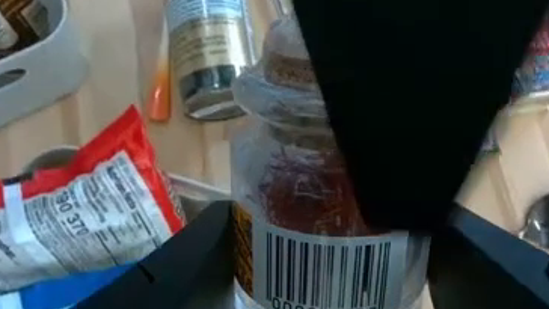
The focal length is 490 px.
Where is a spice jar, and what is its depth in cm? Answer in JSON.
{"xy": [329, 272], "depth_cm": 8.1}
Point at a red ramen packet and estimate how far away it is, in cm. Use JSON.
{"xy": [80, 219], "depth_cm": 23.0}
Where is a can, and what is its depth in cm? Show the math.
Pixel: (208, 18)
Endpoints: (169, 35), (250, 28)
Size in pixels = √((250 − 169)² + (35 − 28)²) = 81 px
True size ≈ 5.5 cm
Distance = focal length × true size / size in pixels = 490 × 5.5 / 81 = 33.3 cm
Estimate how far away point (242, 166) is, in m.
0.086
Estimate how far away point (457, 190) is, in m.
0.063
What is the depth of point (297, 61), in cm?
8.1
